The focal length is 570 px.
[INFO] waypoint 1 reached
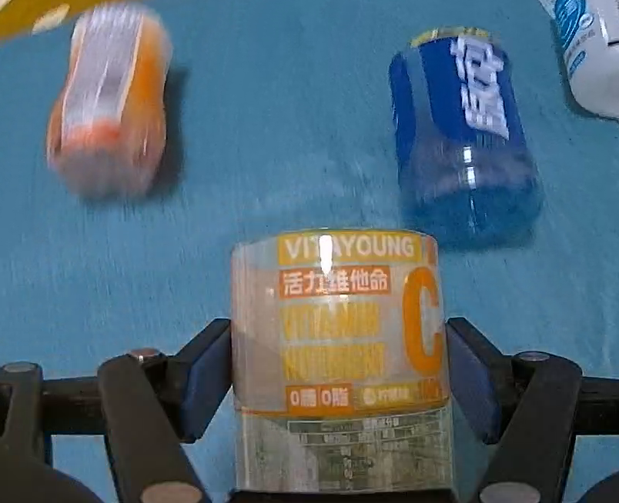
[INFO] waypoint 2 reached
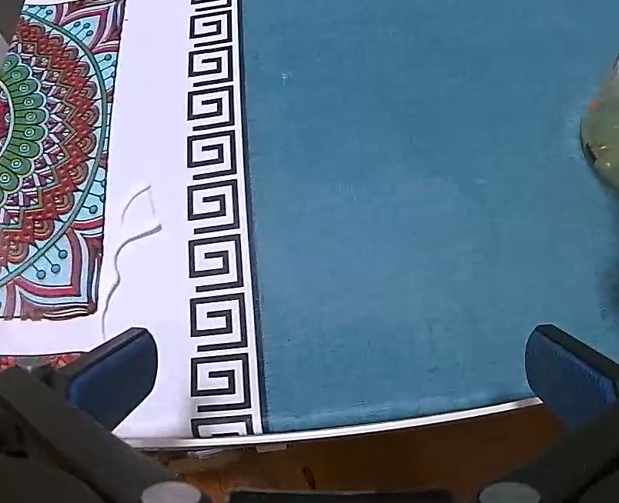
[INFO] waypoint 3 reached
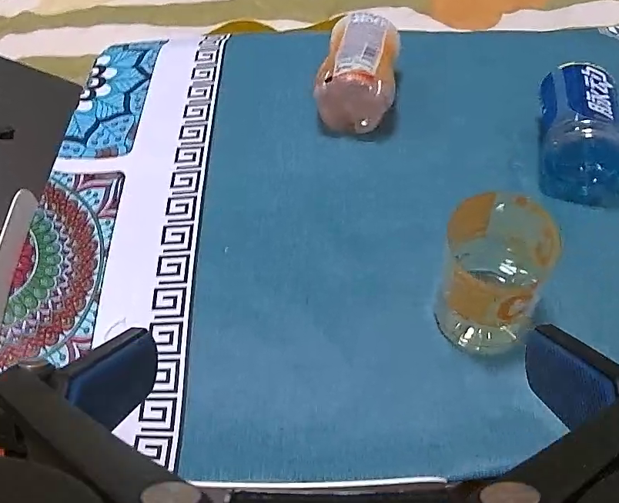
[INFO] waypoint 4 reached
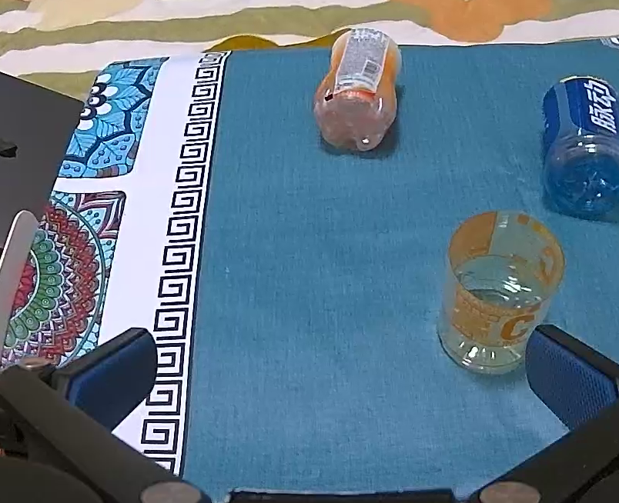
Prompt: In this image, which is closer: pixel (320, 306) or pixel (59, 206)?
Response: Pixel (320, 306).

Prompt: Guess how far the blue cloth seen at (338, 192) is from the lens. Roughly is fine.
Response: 0.41 m.

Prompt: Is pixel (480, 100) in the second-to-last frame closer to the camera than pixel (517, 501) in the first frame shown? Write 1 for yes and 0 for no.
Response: 0

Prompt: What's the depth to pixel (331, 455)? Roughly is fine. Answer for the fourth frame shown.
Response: 0.30 m.

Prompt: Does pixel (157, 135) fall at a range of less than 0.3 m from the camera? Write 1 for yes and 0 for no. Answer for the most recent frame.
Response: 0

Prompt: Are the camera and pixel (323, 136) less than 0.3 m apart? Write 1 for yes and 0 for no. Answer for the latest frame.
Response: 0

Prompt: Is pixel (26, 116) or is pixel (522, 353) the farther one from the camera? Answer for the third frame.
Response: Pixel (26, 116).

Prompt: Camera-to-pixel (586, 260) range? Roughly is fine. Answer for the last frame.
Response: 0.36 m.

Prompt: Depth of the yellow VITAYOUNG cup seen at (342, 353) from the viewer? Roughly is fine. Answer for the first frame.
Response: 0.12 m.

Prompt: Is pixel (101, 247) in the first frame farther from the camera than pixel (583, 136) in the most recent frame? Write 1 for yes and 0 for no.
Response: 0

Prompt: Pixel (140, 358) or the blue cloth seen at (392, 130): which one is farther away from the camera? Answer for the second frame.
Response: The blue cloth seen at (392, 130).

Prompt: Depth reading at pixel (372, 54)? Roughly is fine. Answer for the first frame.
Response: 0.32 m.

